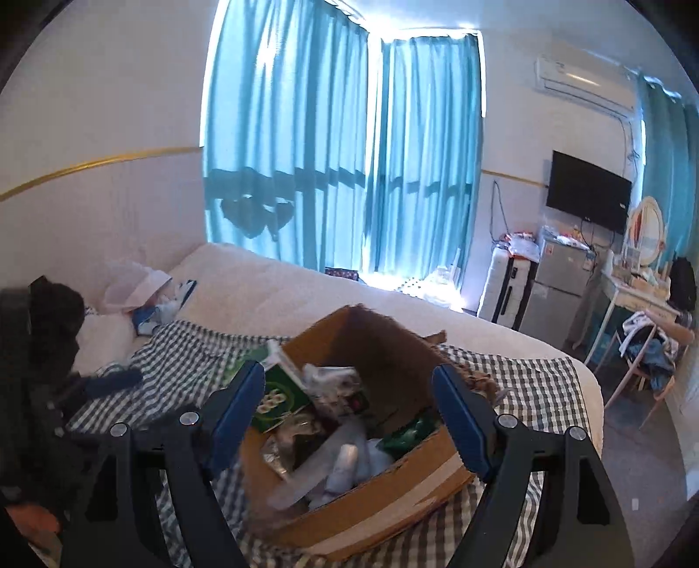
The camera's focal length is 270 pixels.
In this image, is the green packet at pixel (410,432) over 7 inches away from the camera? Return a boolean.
true
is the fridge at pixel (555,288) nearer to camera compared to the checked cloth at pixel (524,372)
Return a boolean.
false
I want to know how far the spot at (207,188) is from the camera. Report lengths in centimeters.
Somewhere near 102.6 centimeters.
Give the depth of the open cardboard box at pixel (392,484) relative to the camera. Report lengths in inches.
Estimated at 6.3 inches.
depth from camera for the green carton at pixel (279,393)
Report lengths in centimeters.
Depth: 30.7 centimeters.
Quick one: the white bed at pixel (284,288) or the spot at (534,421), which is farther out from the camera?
The white bed at pixel (284,288) is further away.
